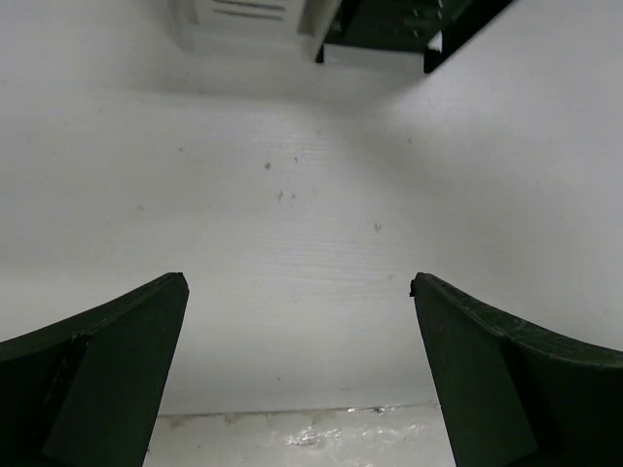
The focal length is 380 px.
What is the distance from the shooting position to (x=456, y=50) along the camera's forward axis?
30.0 centimetres

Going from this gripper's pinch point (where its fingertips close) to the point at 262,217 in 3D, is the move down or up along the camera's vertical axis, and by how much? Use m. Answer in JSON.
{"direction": "up", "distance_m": 0.034}

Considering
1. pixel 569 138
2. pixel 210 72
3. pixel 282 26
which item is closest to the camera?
pixel 282 26

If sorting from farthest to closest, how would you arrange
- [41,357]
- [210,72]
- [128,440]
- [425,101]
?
[425,101] > [210,72] > [128,440] > [41,357]

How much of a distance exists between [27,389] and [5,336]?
28.6 cm

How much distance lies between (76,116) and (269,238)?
0.177 m

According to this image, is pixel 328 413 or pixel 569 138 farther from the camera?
pixel 569 138

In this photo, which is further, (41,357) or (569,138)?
(569,138)

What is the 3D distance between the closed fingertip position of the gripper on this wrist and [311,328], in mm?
186

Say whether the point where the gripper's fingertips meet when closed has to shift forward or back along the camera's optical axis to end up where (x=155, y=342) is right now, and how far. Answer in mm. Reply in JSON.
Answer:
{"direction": "back", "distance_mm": 28}

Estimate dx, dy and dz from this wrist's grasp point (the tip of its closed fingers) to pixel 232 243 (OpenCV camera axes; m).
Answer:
(-0.062, -0.012, 0.164)

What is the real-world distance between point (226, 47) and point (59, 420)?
30.6 cm

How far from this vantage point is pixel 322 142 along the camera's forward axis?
32.7cm

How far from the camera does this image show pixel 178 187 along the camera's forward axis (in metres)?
0.306

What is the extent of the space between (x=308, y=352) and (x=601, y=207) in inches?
12.74

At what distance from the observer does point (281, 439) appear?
12.62 inches

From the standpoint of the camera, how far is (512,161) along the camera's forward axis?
35.9 cm

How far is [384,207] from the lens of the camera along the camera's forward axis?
0.337m

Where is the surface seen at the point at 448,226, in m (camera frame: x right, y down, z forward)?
(0.123, -0.012, 0.348)

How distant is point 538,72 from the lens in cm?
36.4

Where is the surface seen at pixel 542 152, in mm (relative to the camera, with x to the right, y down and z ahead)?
(221, -84, 365)

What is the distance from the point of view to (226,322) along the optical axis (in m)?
0.313

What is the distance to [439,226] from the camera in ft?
1.135

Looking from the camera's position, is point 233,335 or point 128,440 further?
point 233,335

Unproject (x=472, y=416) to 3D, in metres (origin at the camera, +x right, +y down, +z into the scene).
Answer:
(0.041, 0.046, 0.097)

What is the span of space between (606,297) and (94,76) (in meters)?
0.508

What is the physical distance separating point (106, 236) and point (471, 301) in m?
0.280
